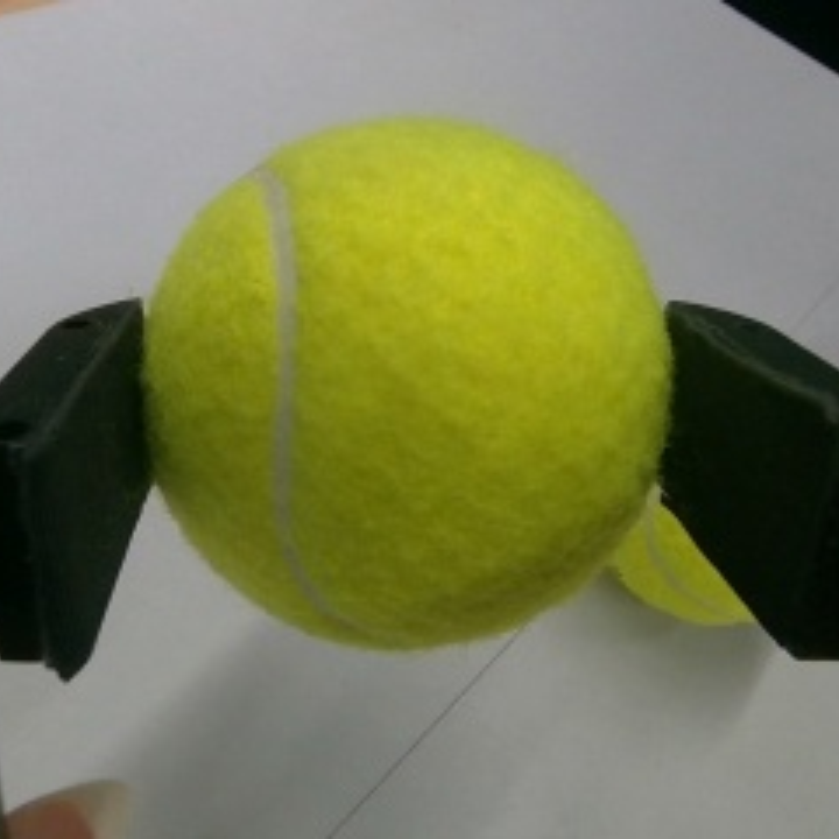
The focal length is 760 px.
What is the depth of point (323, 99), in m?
0.315
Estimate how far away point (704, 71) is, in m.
0.417
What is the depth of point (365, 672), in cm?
18.3
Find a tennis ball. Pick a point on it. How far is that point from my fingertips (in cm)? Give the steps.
Where the fingertips would meet: at (386, 387), depth ≈ 10.8 cm
Tennis ball: at (407, 368), depth ≈ 8.0 cm
Forward = object depth − fingertip depth = 8.0 − 10.8 = -2.8 cm
Right of the fingertips ≈ 0.1 cm
Down from the fingertips ≈ -0.1 cm
Straight-line distance = √(forward² + right² + down²) = √((-2.8)² + 0.1² + (-0.1)²) = 2.8 cm
